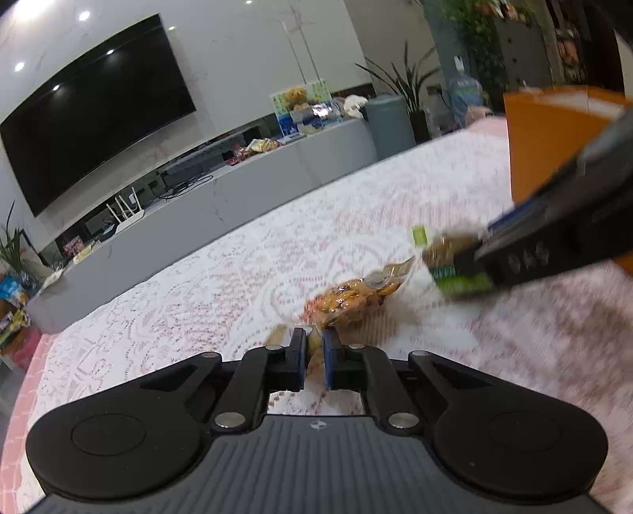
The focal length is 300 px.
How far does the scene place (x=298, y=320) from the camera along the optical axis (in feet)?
0.79

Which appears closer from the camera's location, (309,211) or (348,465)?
(348,465)

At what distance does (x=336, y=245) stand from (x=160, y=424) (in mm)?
272

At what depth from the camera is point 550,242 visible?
0.226 ft

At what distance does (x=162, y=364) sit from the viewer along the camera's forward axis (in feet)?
0.80

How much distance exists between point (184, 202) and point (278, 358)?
1.52m

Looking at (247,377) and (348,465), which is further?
(247,377)

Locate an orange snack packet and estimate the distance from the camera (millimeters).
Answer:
(351,298), 168 millimeters

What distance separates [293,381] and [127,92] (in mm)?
1745

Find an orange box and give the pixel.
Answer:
[553,142]

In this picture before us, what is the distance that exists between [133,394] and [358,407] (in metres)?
0.13

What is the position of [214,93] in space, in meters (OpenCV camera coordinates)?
(-0.601, -0.999, 1.427)

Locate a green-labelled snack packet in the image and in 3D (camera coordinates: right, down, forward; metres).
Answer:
[444,252], at (0.085, -0.009, 0.186)

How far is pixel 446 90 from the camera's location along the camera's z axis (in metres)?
1.93

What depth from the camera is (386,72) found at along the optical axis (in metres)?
1.68

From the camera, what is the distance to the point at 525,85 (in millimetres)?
1803

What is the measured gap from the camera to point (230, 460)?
0.163 feet

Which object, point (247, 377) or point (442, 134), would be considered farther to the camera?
point (442, 134)

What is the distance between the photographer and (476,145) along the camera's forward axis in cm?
43.2

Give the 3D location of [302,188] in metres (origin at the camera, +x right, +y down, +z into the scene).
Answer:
(-0.085, -0.434, 1.642)
